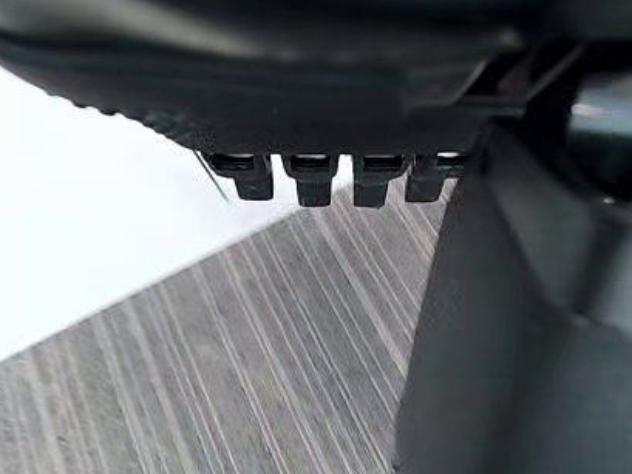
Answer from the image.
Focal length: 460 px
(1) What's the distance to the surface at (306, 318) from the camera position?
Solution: Estimated at 65.2 cm.
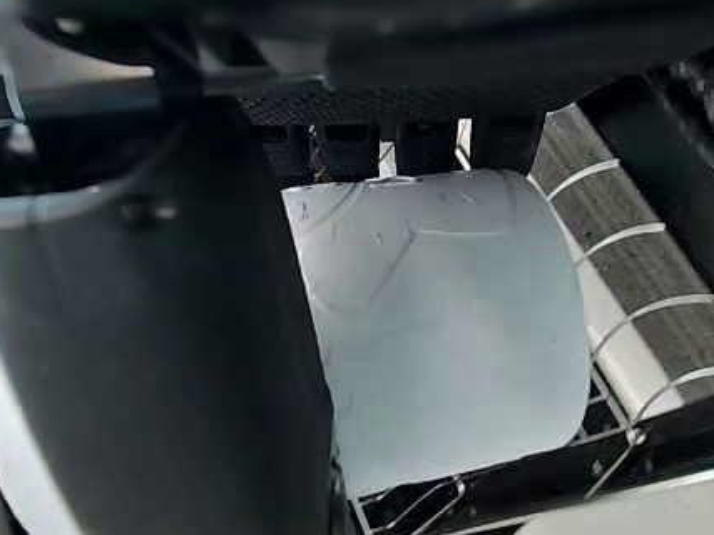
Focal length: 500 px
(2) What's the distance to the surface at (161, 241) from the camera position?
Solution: Estimated at 4.9 cm.
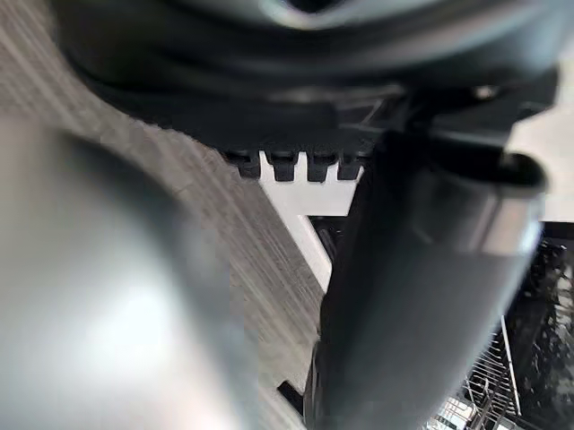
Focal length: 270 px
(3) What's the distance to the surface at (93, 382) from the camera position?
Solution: Estimated at 9.3 cm.
